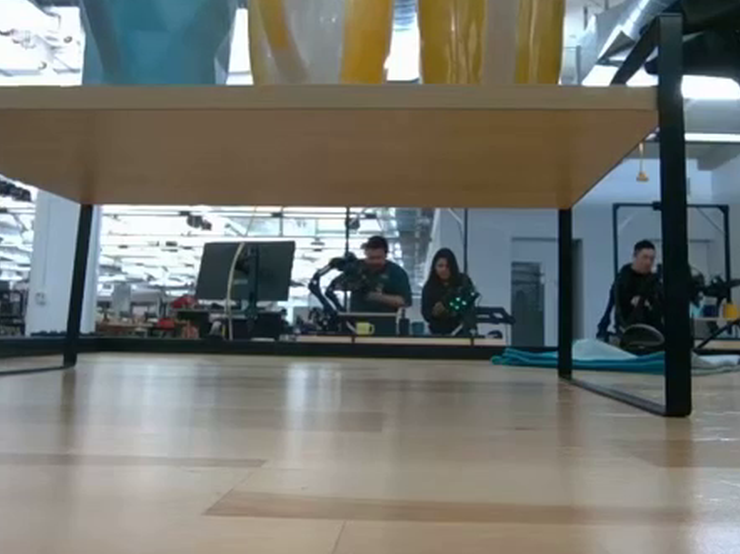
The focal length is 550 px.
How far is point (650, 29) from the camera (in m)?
0.440
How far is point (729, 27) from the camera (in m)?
0.474
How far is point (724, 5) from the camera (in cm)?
40.1
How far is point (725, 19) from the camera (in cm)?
40.7
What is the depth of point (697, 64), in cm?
47.3
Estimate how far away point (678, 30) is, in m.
0.428
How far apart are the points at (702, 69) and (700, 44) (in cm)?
2.5
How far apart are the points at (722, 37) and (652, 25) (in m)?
0.082
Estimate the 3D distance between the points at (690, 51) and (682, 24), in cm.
6.6
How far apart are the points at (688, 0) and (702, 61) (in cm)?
6.7
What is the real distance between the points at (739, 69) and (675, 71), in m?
0.049
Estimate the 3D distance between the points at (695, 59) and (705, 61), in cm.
0.8
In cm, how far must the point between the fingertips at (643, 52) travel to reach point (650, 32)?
3.1
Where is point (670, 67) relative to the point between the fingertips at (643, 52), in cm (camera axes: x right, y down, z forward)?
2.8, 0.9, 1.0
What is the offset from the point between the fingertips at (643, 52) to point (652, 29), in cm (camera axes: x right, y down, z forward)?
-0.6, -0.6, -3.1
